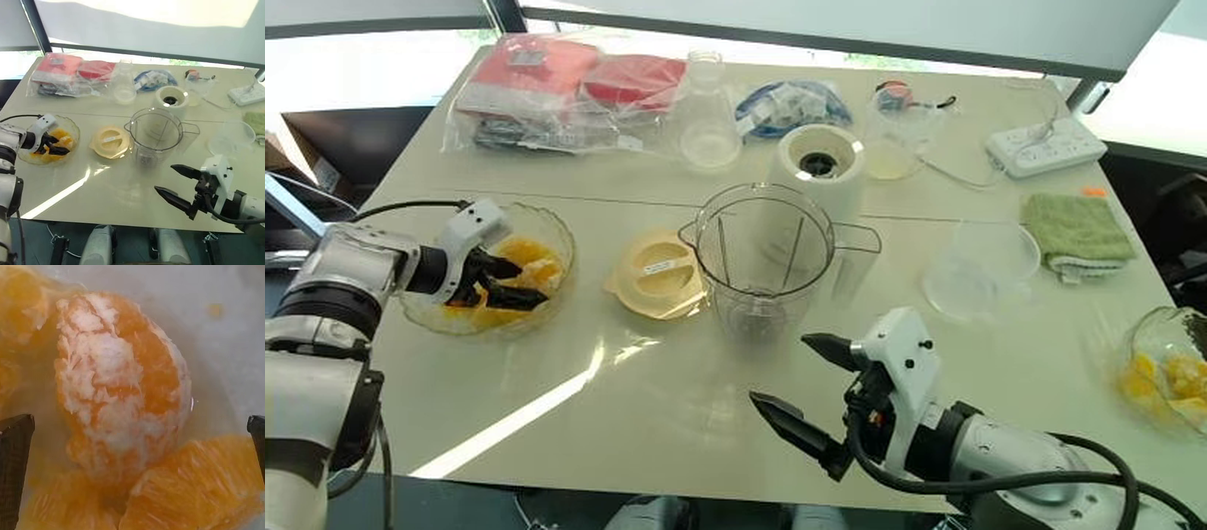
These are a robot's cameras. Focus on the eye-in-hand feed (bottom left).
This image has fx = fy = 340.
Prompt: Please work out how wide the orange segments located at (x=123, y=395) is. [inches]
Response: Approximately 1.5 in.

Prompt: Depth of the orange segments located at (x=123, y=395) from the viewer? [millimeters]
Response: Approximately 88 mm.

